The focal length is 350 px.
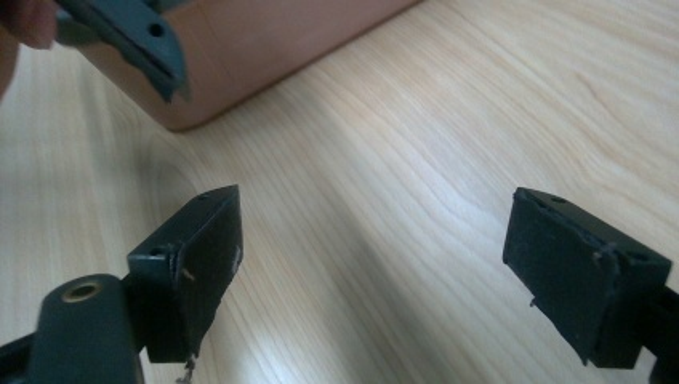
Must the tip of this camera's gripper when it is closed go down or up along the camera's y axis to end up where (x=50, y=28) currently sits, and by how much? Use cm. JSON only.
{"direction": "up", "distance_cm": 5.9}

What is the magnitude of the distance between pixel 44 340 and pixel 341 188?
14.4cm

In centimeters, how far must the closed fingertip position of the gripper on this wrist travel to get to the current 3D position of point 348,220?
6.2

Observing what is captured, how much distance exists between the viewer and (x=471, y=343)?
0.136 metres

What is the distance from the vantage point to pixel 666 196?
0.489 feet

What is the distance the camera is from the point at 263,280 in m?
0.166

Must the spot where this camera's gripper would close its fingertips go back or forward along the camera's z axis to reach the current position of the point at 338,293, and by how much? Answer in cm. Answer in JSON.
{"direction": "forward", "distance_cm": 4.4}

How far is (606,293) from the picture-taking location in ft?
0.201

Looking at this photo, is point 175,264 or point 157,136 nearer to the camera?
point 175,264

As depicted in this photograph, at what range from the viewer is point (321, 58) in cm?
24.0

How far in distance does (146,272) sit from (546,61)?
0.741 ft

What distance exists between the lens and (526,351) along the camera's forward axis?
0.429 ft

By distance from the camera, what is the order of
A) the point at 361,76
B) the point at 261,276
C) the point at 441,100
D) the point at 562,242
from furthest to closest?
the point at 361,76
the point at 441,100
the point at 261,276
the point at 562,242

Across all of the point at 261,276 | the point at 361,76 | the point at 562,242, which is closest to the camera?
the point at 562,242

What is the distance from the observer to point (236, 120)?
0.226 meters

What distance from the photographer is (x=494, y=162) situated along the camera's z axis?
0.174m

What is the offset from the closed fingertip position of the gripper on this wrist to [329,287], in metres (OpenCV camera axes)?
(-0.013, 0.037, 0.046)

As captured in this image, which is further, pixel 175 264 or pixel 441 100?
pixel 441 100

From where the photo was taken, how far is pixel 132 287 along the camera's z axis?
6.1 centimetres

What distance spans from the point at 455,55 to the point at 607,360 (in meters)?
0.194

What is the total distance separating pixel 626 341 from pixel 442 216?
10.3cm

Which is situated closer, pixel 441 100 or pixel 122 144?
pixel 441 100

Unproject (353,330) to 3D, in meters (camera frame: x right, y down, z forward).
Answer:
(0.006, 0.059, 0.147)

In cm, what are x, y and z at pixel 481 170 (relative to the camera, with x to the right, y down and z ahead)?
(7.1, -1.1, 17.3)

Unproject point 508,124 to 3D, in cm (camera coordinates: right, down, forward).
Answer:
(9.0, -3.6, 18.3)

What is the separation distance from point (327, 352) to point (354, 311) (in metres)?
0.020

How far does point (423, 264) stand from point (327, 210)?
5.5 centimetres
